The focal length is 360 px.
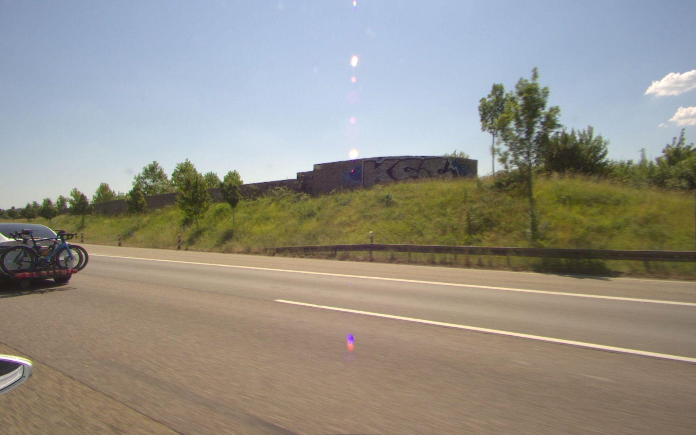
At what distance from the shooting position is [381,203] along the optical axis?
23.6 meters

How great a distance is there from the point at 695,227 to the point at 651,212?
167 cm

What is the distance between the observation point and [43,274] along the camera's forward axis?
308 inches

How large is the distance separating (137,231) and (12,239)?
36213mm

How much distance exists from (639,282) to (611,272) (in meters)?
1.13

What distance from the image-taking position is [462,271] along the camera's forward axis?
1263cm

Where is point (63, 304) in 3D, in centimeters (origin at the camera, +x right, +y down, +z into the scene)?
(-564, 152, 703)

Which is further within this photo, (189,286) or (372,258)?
(372,258)

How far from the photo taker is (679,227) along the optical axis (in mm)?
13789

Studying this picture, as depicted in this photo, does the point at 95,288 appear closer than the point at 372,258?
Yes

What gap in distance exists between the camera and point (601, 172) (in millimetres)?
23794

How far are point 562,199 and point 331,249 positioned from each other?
38.1ft

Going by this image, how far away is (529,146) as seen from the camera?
14.5m

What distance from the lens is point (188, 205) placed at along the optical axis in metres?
31.6

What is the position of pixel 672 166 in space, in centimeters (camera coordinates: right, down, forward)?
(2093, -354, 2295)

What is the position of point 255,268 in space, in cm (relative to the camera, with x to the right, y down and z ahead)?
(-347, 159, 1335)

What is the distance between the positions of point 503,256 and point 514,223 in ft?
15.4

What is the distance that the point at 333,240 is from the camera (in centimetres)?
2117

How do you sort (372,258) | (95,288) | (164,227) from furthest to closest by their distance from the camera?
(164,227), (372,258), (95,288)

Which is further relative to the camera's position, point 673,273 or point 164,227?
point 164,227

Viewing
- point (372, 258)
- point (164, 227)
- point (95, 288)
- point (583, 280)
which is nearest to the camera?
point (95, 288)

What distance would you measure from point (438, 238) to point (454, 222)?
1.57 metres

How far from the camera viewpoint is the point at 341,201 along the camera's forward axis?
1033 inches
